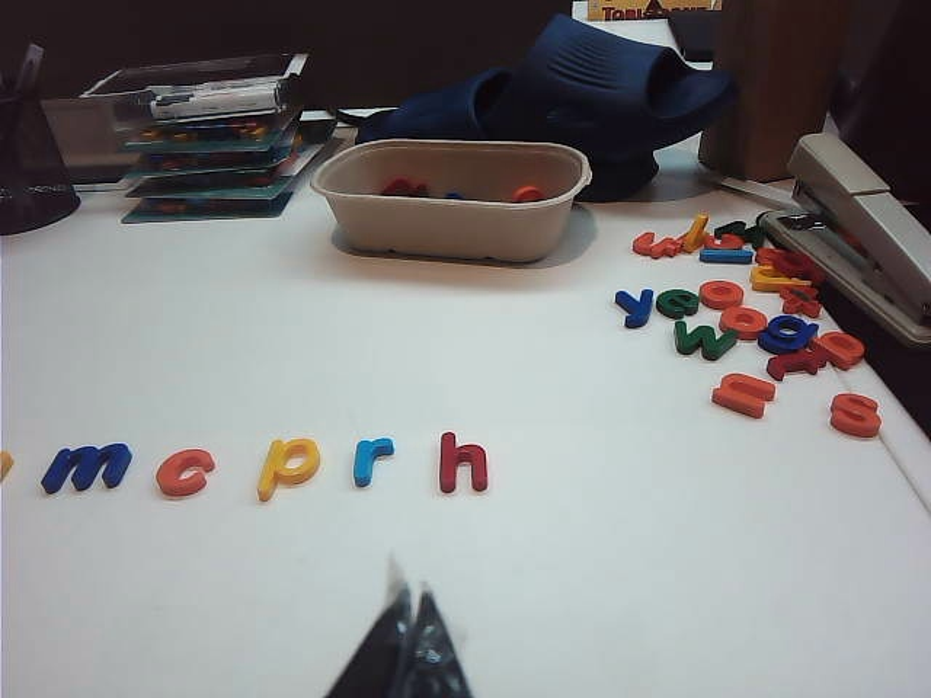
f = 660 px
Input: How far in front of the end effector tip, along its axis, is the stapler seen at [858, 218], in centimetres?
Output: Around 29.8 centimetres
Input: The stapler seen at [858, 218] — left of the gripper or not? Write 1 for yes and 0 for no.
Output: 0
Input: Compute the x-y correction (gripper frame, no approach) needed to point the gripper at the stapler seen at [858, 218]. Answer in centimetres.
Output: Right 21.9 centimetres, down 5.2 centimetres
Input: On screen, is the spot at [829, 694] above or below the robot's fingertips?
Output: Below
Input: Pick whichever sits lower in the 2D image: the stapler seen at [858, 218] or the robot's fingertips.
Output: The robot's fingertips
